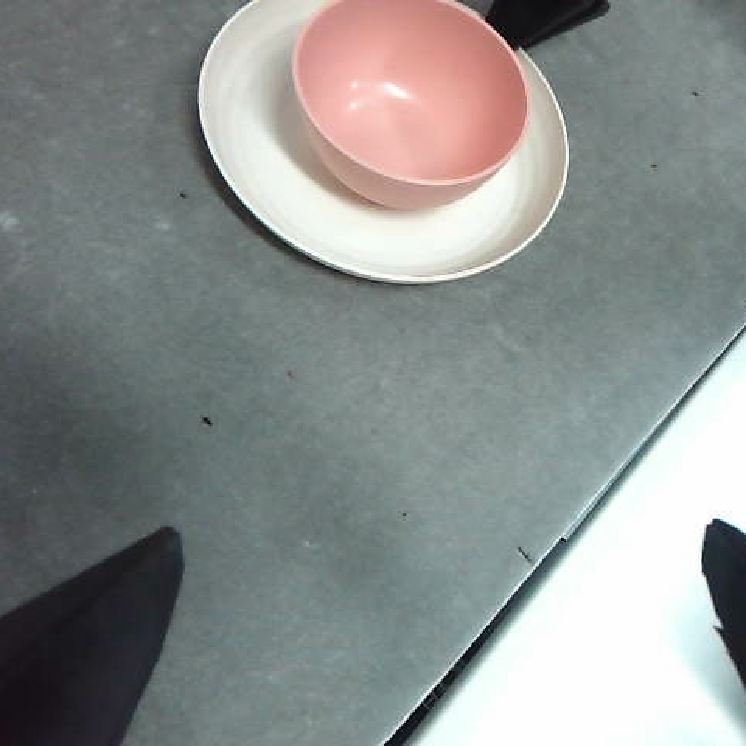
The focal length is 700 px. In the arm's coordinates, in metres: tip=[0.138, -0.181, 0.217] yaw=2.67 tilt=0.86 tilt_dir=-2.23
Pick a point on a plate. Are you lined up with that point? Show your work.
Plate: at (266, 159)
Where the gripper would land if lowered straight down: (349, 660)
Error right in the picture ≈ -0.059 m
Error up in the picture ≈ 0.244 m
Picture right, in the arm's axes = (cos(yaw), sin(yaw)) = (cos(2.67), sin(2.67)) = (-0.891, 0.454)
Picture up, in the arm's axes = (-sin(yaw), cos(yaw)) = (-0.454, -0.891)
Move = error right × picture right + error up × picture up = -0.059 × (-0.891, 0.454) + 0.244 × (-0.454, -0.891) = (-0.058, -0.244) m
New position = tip + move = (0.138, -0.181) + (-0.058, -0.244) = (0.080, -0.425) m
Distance to move = √((-0.058)² + (-0.244)²) = 0.251 m
Lined up (within 0.02 m)? 0.251 ≥ 0.02, so no
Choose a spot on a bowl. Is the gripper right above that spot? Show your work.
Bowl: at (411, 89)
Where the gripper would land if lowered straight down: (349, 660)
Error right in the picture ≈ 0.017 m
Error up in the picture ≈ 0.310 m
Picture right, in the arm's axes = (cos(yaw), sin(yaw)) = (cos(2.67), sin(2.67)) = (-0.891, 0.454)
Picture up, in the arm's axes = (-sin(yaw), cos(yaw)) = (-0.454, -0.891)
Move = error right × picture right + error up × picture up = 0.017 × (-0.891, 0.454) + 0.310 × (-0.454, -0.891) = (-0.156, -0.268) m
New position = tip + move = (0.138, -0.181) + (-0.156, -0.268) = (-0.018, -0.449) m
Distance to move = √((-0.156)² + (-0.268)²) = 0.310 m
Lined up (within 0.02 m)? 0.310 ≥ 0.02, so no
